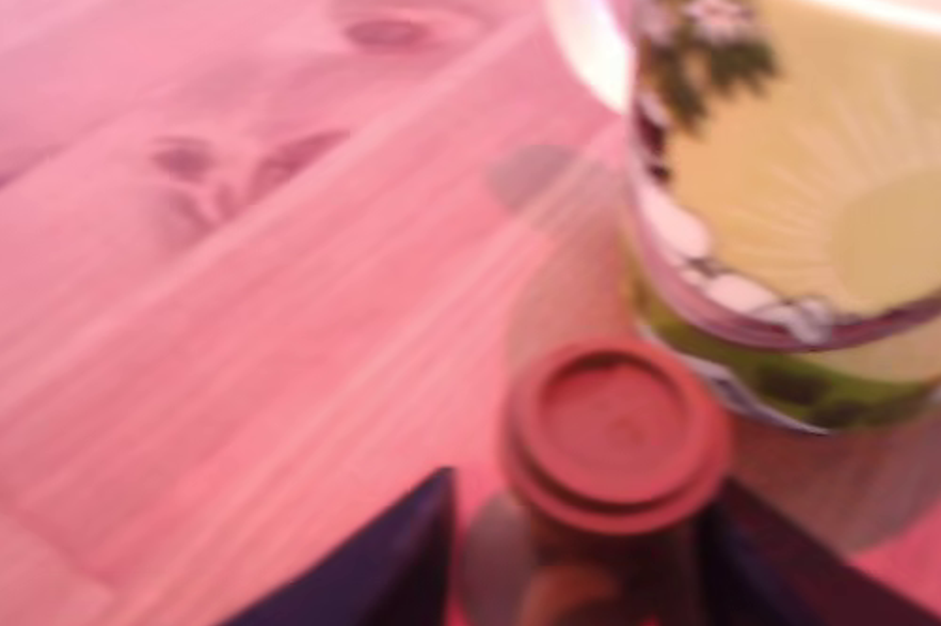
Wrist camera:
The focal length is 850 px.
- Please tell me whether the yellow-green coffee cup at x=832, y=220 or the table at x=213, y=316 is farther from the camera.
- the table
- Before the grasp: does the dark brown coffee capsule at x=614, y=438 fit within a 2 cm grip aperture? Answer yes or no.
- no
